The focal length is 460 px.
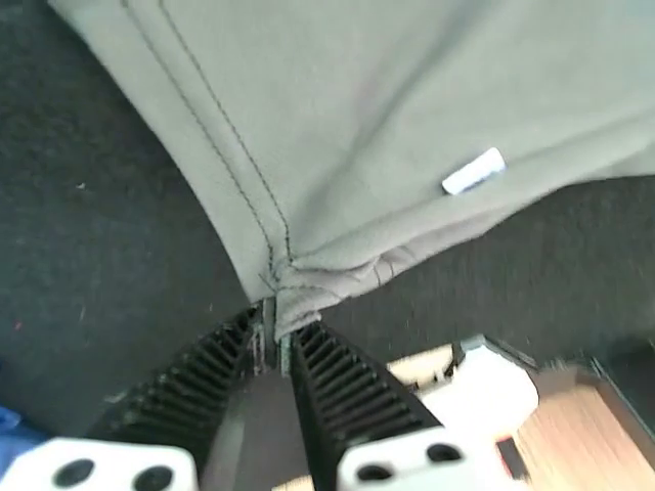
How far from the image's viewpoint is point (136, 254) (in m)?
0.171

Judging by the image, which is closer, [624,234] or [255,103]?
[255,103]

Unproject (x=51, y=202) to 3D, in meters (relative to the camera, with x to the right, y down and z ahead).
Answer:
(-0.088, -0.012, 0.156)

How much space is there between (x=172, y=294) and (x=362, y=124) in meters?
0.099

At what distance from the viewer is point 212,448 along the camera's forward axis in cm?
8.6

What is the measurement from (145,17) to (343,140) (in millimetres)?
66

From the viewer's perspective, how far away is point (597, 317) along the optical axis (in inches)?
8.79

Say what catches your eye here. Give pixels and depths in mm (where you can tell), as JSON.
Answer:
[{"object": "small white tag", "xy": [473, 170]}, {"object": "grey shirt", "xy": [409, 113], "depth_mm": 146}]

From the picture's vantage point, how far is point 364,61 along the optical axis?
0.140 m

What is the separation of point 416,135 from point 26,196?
129 mm

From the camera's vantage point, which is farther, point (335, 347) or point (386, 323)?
point (386, 323)

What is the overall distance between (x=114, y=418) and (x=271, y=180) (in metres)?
0.084

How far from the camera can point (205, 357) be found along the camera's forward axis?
0.356 ft

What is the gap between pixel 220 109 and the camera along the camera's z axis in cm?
13.9

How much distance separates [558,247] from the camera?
0.194 meters

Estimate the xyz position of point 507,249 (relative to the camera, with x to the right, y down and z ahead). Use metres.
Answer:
(0.078, 0.004, 0.192)

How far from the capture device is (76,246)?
0.166 meters

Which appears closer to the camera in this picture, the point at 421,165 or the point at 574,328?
the point at 421,165
